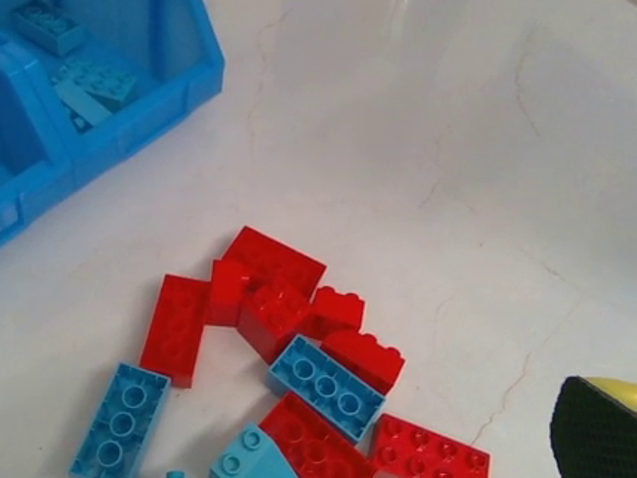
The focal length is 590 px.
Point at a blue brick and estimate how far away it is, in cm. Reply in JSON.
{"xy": [104, 466], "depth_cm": 29.6}
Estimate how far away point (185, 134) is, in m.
0.486
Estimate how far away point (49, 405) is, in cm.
33.5
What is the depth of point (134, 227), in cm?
42.2
